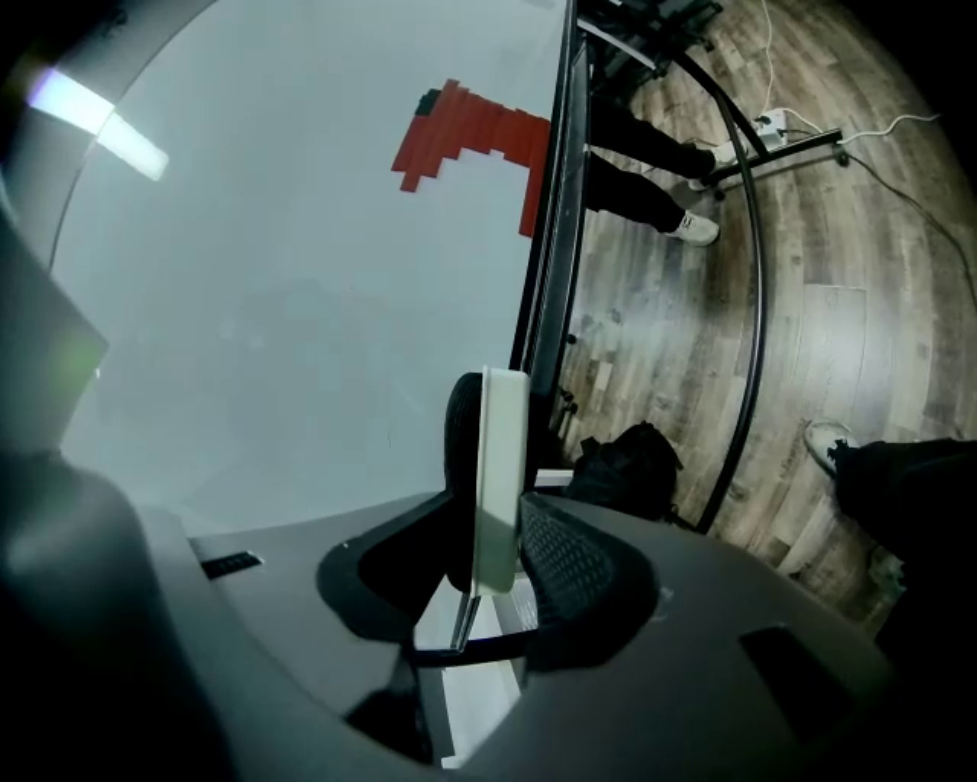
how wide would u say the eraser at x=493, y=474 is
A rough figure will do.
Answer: About 2 cm
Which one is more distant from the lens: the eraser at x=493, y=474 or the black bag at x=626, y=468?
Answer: The black bag
